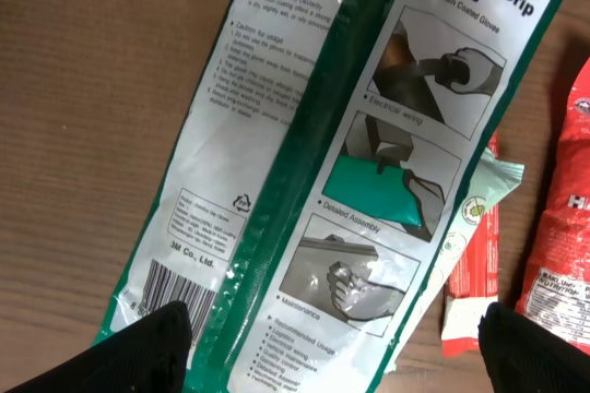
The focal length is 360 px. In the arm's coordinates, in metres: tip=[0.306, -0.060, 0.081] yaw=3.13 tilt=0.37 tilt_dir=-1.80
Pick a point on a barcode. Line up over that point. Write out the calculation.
Barcode: pixel (168, 287)
Going straight down, the gripper lands at: (319, 265)
Error right in the picture ≈ -0.068 m
Error up in the picture ≈ -0.014 m
Picture right, in the arm's axes = (cos(yaw), sin(yaw)) = (cos(3.13), sin(3.13)) = (-1.000, 0.012)
Picture up, in the arm's axes = (-sin(yaw), cos(yaw)) = (-0.012, -1.000)
Move = error right × picture right + error up × picture up = -0.068 × (-1.000, 0.012) + (-0.014) × (-0.012, -1.000) = (0.068, 0.013) m
New position = tip + move = (0.306, -0.060) + (0.068, 0.013) = (0.374, -0.047) m
Length of the move = √(0.068² + 0.013²) = 0.069 m
Lined up already (within 0.02 m)? 0.069 ≥ 0.02, so no
